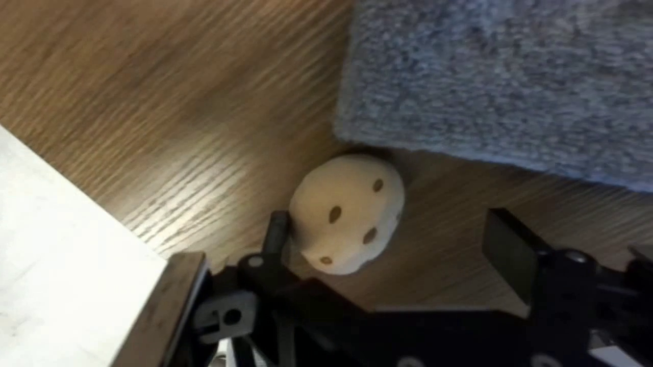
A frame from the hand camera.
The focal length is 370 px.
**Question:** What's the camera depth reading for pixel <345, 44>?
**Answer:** Roughly 14.2 cm.

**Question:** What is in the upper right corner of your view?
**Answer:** A grey towel or cloth

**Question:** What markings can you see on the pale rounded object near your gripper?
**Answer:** It has several dark brown oval spots.

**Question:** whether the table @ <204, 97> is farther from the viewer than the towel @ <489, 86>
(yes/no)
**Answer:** Yes.

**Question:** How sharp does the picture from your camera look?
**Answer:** Somewhat soft and blurry

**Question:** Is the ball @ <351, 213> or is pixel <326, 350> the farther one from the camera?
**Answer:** The ball @ <351, 213>.

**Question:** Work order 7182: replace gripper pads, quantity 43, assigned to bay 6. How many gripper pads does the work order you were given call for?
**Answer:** The work order calls for 43 gripper pads.

